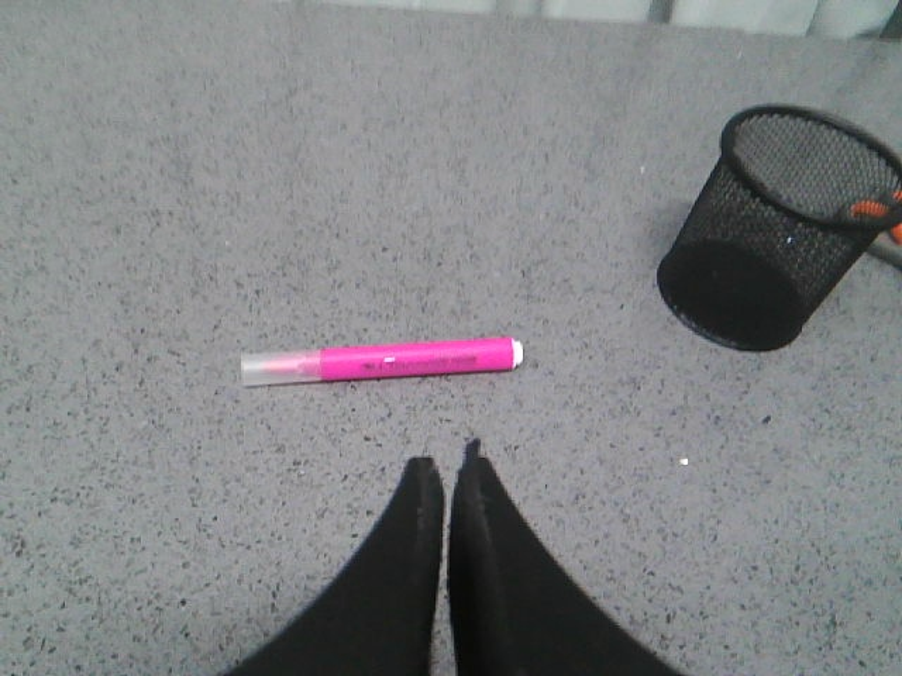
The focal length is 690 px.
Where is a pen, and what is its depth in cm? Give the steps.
Location: (399, 359)
Opposite edges: (241, 369), (522, 353)
Span in pixels = √((522 − 241)² + (369 − 353)²) = 281 px
Real span ≈ 13.1 cm
Depth = focal length × real span / span in pixels = 690 × 13.1 / 281 = 32.2 cm
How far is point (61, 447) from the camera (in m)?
0.289
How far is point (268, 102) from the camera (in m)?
0.455
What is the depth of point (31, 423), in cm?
29.4
